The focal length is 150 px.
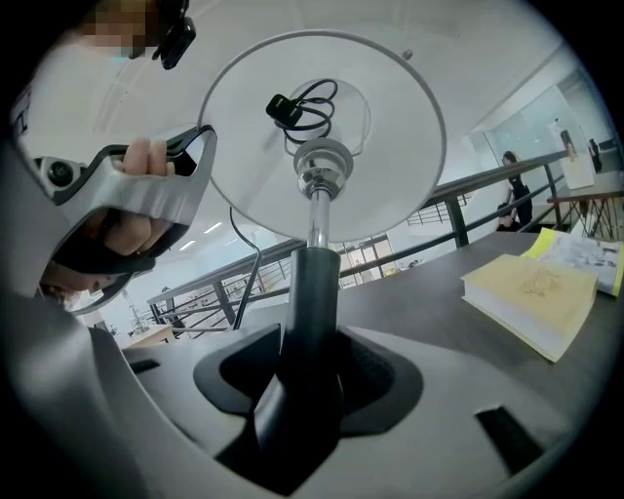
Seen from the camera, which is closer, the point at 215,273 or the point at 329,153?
the point at 329,153

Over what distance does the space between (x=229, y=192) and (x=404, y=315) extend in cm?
40.0

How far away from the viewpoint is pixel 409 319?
26.5 centimetres

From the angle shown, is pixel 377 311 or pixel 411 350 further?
pixel 377 311

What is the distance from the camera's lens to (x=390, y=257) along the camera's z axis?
0.68 meters

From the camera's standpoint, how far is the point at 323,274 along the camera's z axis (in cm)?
9.5

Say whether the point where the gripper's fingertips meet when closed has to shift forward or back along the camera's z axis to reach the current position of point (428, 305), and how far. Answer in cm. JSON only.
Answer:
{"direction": "forward", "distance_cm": 16.8}

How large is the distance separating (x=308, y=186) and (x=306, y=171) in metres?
0.01

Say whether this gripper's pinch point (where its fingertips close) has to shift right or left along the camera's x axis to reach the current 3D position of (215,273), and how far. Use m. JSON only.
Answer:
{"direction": "left", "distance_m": 0.630}

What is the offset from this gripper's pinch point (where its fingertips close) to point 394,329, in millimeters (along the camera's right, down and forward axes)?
(175, 115, 151)

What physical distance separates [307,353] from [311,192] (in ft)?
0.39

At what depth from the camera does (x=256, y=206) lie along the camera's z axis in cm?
17.0

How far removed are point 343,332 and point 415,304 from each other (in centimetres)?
32.4

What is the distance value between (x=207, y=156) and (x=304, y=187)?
81 millimetres

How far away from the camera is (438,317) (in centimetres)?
22.5

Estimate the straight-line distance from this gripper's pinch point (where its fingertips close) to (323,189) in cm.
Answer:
10.3

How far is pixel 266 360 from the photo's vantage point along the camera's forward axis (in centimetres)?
8.1

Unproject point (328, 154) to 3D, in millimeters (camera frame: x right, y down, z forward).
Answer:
(14, -84, 118)

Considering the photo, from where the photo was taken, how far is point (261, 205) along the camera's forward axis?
170mm

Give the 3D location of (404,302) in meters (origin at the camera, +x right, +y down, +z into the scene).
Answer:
(0.237, 0.141, 0.334)

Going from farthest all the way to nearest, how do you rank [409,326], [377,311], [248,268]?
[248,268], [377,311], [409,326]

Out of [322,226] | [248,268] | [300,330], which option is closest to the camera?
[300,330]

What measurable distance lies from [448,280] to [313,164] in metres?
0.46

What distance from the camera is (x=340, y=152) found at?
12.1 cm

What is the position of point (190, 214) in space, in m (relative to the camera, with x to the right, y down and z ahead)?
(-0.091, -0.025, 0.090)

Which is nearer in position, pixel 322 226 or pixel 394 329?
pixel 322 226

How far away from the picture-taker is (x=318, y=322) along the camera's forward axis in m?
0.09
